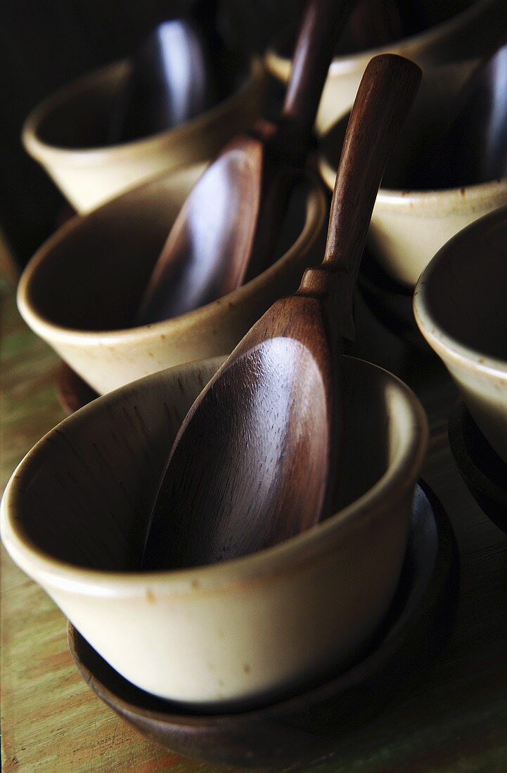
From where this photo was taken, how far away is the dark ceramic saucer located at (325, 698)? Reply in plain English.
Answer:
From the lens, the dark ceramic saucer located at (325, 698) is about 29.4cm away.
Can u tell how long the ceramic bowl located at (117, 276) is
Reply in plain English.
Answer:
Lengthwise, the ceramic bowl located at (117, 276) comes in at around 11.7cm.
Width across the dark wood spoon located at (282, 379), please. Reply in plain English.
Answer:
The width of the dark wood spoon located at (282, 379) is 4.5cm.
